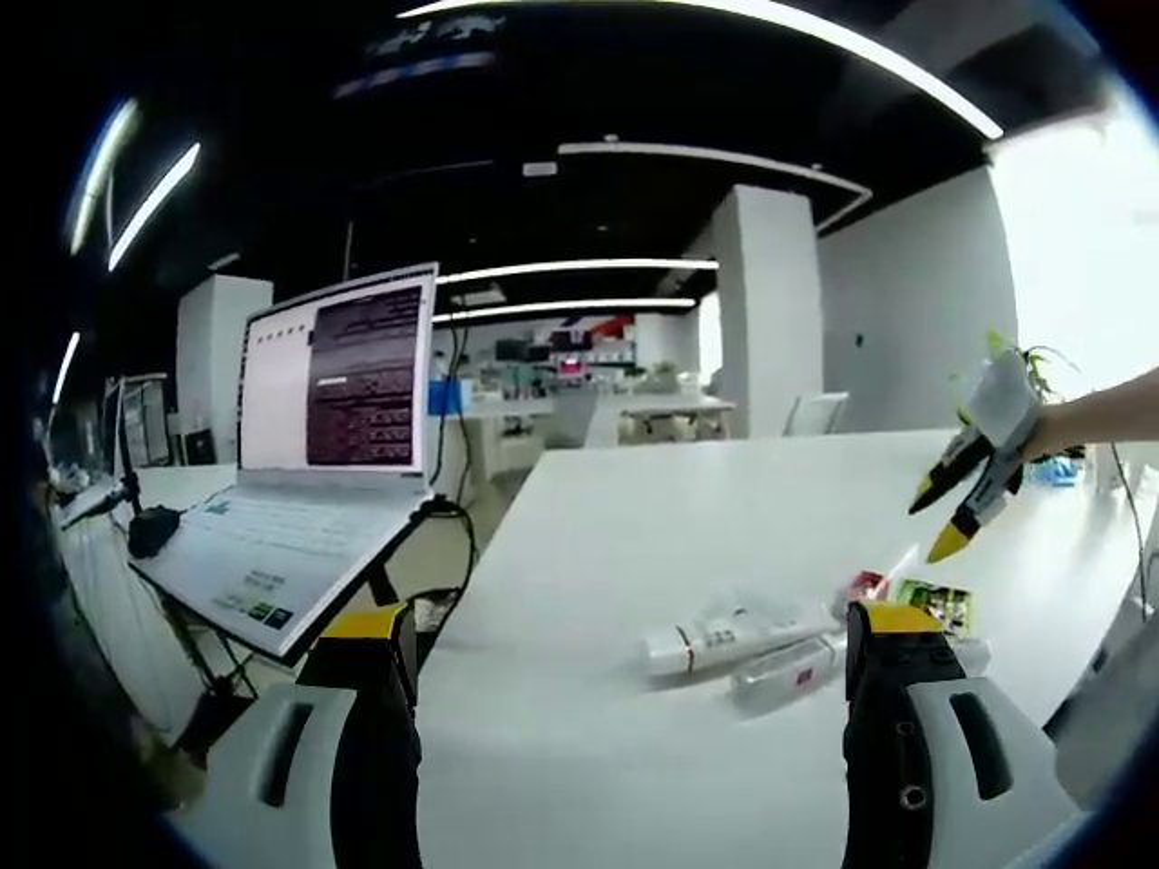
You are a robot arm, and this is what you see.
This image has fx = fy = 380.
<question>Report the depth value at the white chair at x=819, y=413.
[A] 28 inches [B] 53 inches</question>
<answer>B</answer>
